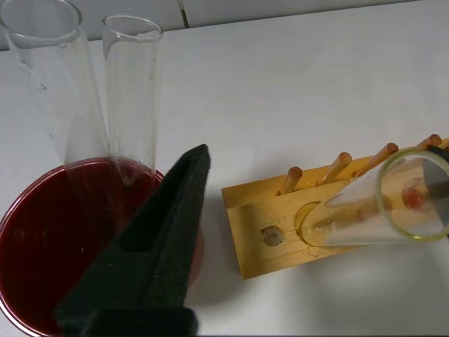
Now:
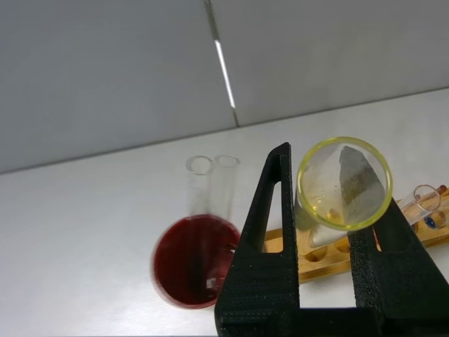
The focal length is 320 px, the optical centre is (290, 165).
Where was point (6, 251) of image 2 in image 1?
out of view
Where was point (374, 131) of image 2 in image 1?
[383, 45]
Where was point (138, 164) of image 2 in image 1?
[15, 78]
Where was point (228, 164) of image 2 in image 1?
[167, 83]
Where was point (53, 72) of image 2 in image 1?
out of view
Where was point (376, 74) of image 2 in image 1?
out of view
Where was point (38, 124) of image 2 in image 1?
out of view
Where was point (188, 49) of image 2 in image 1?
out of view
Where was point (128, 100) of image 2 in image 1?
out of view
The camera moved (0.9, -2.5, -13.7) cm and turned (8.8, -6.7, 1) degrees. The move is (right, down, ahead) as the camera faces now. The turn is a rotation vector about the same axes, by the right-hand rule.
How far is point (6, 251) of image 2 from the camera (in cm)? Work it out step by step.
In image 1: out of view, so can't triangulate
Estimated depth: about 37.6 cm
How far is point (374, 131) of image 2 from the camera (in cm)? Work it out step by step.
In image 1: (383, 45)
Lens distortion: small
Without the rotation = (383, 45) rotated by (-8.8, 6.7, -1) degrees = (418, 93)
Shift in x = 418 - 374 = 44 px
Pixels from centre = 418 - 290 = 128 px
Depth = (focal length * move right - pixels from centre * move ahead) / shift = (320 * 0.9 - 128 * (-13.7)) / 44 = (288 - (-1753.6)) / 44 = 2041.6 / 44 = 46.4 cm
